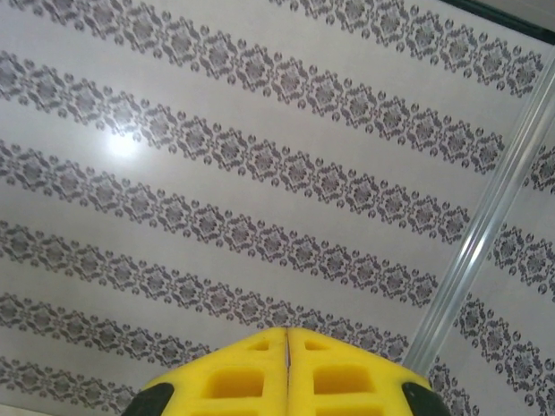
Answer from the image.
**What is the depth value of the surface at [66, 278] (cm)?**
62.8 centimetres

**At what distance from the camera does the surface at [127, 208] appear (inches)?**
23.7 inches

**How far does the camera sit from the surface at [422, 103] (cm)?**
57.8 centimetres

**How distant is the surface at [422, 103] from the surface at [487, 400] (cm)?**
46.6 centimetres

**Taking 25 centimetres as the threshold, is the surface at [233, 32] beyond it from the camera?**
yes

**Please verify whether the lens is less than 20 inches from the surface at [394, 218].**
no

